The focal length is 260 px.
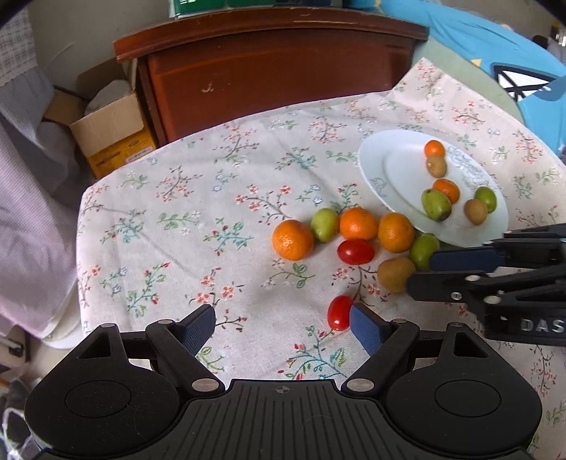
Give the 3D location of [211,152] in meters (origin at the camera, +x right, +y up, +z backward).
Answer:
(-0.088, 0.112, -0.300)

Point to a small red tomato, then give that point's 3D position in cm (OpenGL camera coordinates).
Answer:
(340, 312), at (3.8, -4.6, -17.1)

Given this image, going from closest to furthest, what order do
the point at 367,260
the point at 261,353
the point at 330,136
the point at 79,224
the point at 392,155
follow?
the point at 261,353, the point at 367,260, the point at 79,224, the point at 392,155, the point at 330,136

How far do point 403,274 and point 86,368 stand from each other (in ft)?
0.64

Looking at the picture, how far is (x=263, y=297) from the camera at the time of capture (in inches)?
7.67

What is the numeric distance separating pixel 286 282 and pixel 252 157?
161mm

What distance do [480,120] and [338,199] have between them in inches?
12.25

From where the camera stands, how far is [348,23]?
0.25 meters

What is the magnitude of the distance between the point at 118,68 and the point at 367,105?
0.58 metres

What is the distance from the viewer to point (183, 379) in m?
0.06

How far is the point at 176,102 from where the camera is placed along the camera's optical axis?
26.5cm

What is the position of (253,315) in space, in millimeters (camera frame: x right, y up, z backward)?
(-22, -51, -185)

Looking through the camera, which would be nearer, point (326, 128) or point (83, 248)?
point (83, 248)

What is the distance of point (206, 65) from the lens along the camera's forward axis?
0.808ft

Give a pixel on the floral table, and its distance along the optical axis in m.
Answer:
[170, 226], 0.235 m

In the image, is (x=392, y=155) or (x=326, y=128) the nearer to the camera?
(x=392, y=155)

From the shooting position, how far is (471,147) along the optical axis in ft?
1.09

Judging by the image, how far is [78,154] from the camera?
0.34 meters

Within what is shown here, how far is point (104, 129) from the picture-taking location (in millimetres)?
326
